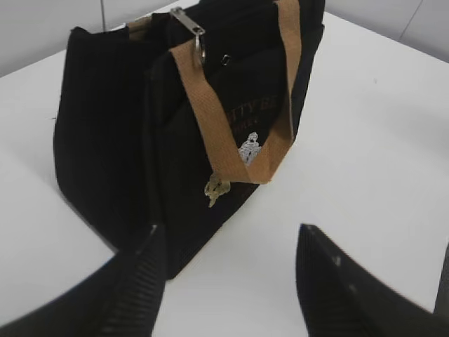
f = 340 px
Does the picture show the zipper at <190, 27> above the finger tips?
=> yes
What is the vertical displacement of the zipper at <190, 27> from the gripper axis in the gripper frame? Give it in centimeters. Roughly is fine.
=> 7 cm up
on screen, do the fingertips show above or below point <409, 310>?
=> above
